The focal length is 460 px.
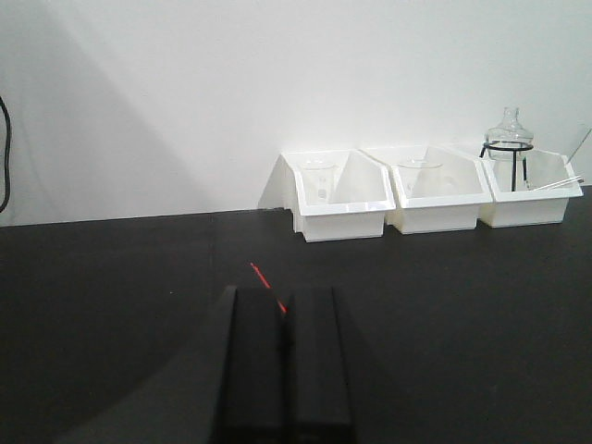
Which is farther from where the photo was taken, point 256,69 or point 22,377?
point 256,69

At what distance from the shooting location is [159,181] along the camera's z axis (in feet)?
2.896

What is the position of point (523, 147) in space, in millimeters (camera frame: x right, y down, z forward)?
(403, -94, 781)

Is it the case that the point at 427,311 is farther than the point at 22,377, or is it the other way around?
the point at 427,311

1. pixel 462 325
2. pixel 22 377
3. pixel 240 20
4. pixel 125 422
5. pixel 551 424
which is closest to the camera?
pixel 125 422

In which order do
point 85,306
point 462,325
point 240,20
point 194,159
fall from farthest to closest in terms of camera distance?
point 194,159
point 240,20
point 85,306
point 462,325

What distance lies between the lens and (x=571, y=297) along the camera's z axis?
543mm

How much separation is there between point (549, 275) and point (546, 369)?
0.219 m

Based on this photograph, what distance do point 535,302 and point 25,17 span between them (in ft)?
2.888

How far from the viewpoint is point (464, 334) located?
1.560 feet

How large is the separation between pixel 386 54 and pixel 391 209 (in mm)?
340

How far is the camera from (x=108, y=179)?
868mm

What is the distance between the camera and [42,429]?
14.56 inches

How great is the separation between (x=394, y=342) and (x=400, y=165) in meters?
0.495

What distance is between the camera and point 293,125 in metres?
0.891

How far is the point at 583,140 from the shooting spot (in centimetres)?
97.6

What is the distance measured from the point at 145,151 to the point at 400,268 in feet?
1.698

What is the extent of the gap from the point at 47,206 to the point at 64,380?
524 millimetres

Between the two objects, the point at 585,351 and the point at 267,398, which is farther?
the point at 585,351

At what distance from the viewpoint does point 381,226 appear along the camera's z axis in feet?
2.426

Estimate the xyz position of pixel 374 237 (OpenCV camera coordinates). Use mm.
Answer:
(145, 57, 747)

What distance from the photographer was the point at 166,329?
0.503 metres

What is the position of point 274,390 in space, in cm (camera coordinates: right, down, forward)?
(-0.2, 3.4, 8.3)
